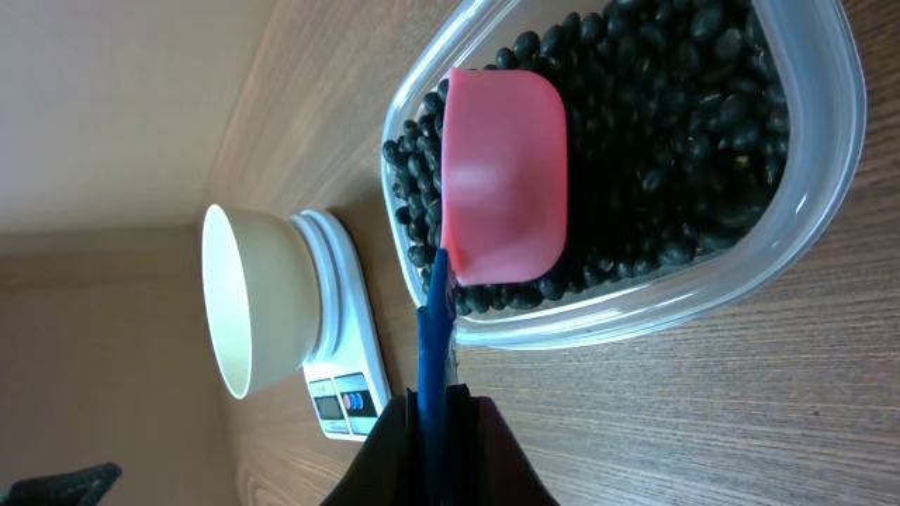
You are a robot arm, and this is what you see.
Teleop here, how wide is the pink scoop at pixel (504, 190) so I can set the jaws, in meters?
About 0.034m.
